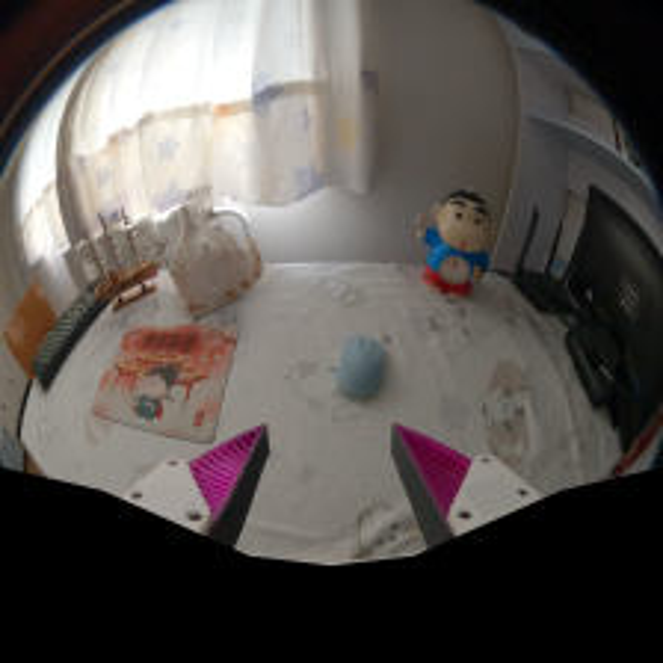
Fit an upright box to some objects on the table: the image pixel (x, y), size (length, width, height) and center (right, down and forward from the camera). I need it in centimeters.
- light blue computer mouse: [362, 359], [8.1, 6.2, 3.5], [4.1, 5.0, 35.2] cm

